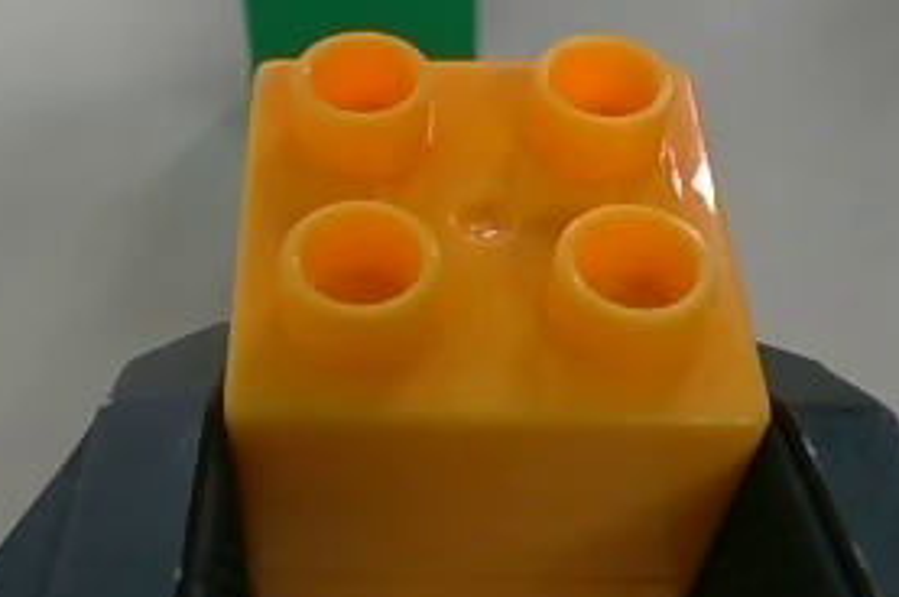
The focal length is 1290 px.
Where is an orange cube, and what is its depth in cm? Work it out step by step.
Position in the image: (501, 410)
Edges: (232, 354), (758, 364)
Span in the image = √((758 - 232)² + (364 - 354)²) = 526 px
Real span ≈ 3.2 cm
Depth = focal length · real span / span in the image = 1290 · 3.2 / 526 = 7.8 cm
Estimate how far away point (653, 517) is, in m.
0.082
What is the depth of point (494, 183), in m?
0.088
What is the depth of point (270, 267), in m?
0.083
